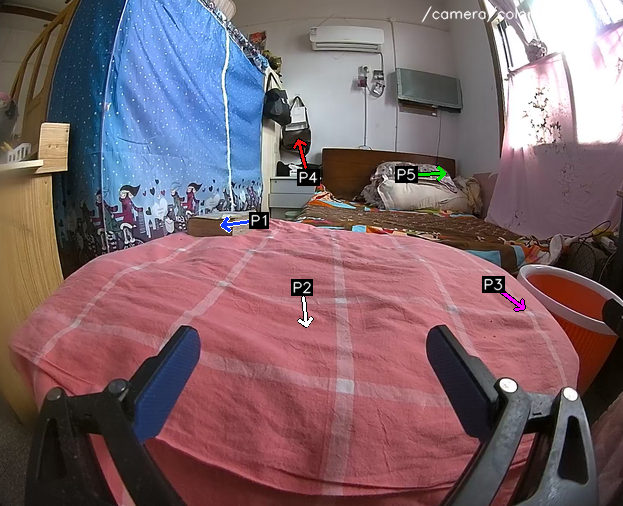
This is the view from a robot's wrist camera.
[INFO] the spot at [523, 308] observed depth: 0.21 m.
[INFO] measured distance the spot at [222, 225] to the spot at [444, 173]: 2.15 m.
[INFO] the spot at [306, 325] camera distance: 0.18 m.
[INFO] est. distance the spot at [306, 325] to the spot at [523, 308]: 0.24 m.
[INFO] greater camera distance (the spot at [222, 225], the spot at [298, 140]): The spot at [298, 140].
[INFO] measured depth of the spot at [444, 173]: 2.01 m.
